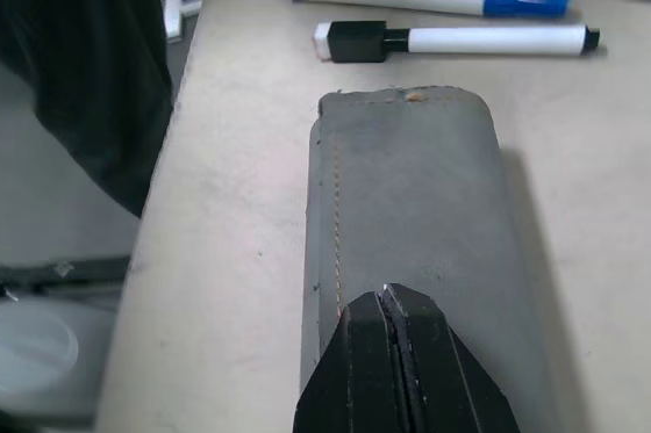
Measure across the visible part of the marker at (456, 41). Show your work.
Physical size ≈ 10.8 cm
Edges: (314, 41), (598, 41)
Size in the image = 598 - 314 = 284 px
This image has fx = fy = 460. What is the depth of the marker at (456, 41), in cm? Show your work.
Depth = focal length · physical size / size in the image = 460 · 10.8 / 284 = 17.5 cm
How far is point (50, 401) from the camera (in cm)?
28.1
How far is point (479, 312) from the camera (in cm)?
10.5
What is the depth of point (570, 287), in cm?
13.1
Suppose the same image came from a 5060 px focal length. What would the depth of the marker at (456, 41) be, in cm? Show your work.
Depth = focal length · physical size / size in the image = 5060 · 10.8 / 284 = 192.4 cm
